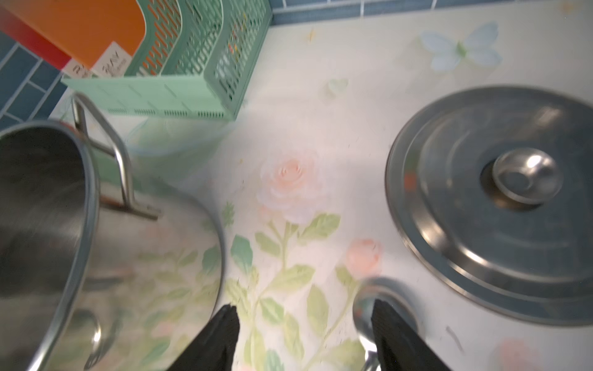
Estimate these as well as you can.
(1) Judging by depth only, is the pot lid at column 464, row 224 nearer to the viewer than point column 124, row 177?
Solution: No
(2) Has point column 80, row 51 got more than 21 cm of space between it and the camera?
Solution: Yes
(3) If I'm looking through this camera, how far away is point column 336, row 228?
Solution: Approximately 28 cm
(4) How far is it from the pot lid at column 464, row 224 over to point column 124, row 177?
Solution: Approximately 33 cm
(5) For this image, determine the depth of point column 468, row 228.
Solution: Approximately 23 cm
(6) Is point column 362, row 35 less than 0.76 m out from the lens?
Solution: Yes
